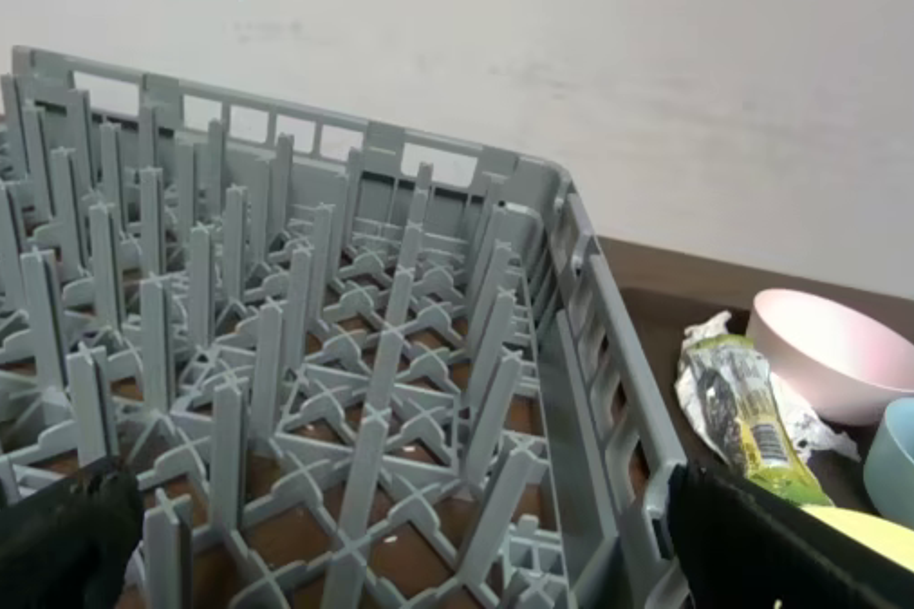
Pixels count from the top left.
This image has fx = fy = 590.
What distance is the dish rack at pixel [205, 293] from the robot's fingertips? Answer in centimeters. Roughly is fine. Say it as you would aloud. twenty-five centimetres
What distance is the light blue bowl at pixel [907, 490] from the robot's fingertips? Answer in centimeters. Roughly is fine. Say it as you would aloud. thirty-seven centimetres
